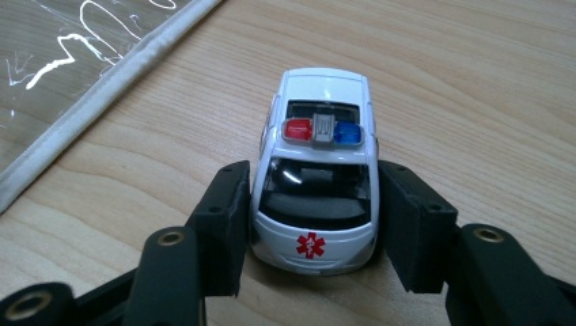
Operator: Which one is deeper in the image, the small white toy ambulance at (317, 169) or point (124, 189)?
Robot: Point (124, 189).
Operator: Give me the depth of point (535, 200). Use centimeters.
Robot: Approx. 11.4 cm.
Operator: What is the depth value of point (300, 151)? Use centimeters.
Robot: Approx. 8.2 cm.
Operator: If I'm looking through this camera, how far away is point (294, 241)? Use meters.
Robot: Approx. 0.078 m.
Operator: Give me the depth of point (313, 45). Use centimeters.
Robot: Approx. 16.1 cm.
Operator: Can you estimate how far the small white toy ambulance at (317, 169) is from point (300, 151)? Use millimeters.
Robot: Approx. 7 mm.
